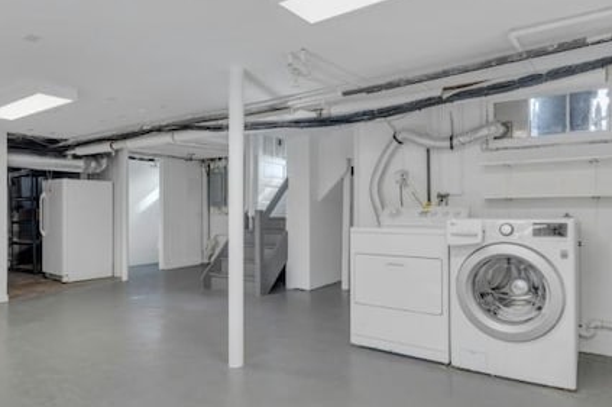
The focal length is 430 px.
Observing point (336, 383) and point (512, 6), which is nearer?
point (512, 6)

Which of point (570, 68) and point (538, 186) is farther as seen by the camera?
point (538, 186)

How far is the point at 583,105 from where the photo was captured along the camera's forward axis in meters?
3.63

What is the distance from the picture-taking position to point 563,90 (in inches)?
139

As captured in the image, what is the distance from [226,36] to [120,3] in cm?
69

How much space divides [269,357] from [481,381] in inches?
63.0

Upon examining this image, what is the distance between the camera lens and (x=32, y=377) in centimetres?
307

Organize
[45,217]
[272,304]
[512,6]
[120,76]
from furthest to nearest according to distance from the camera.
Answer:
[45,217] → [272,304] → [120,76] → [512,6]

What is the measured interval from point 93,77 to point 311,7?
90.4 inches

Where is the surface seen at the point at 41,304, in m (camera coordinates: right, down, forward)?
(-3.40, 1.30, 5.47)

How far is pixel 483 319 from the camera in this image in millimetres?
3148

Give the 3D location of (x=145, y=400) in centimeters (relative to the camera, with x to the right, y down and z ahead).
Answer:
(-102, 125, 271)

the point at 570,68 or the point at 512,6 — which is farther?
the point at 570,68

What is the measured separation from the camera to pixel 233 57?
3216mm

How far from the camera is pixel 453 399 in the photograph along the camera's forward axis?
2750 millimetres

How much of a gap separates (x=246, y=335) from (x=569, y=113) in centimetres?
347

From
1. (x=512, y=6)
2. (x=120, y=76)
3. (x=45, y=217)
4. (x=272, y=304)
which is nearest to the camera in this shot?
(x=512, y=6)

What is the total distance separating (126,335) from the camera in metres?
4.11

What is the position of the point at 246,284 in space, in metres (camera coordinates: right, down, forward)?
(-0.89, 1.21, 6.39)

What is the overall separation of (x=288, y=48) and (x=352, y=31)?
505 mm

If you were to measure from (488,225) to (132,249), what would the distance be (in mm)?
7915

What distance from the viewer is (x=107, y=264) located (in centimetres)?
755

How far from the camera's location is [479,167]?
4.04 m
